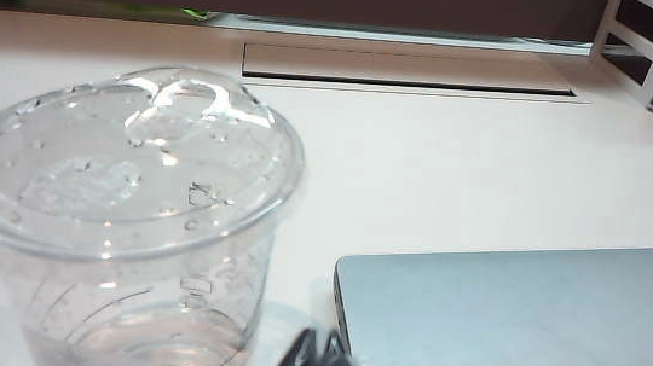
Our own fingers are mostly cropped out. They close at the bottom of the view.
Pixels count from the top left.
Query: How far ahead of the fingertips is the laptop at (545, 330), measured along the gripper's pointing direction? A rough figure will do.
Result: about 14 centimetres
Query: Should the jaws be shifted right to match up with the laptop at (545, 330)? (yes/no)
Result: yes
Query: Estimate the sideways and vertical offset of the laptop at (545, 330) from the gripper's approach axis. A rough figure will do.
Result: right: 10 centimetres; down: 15 centimetres
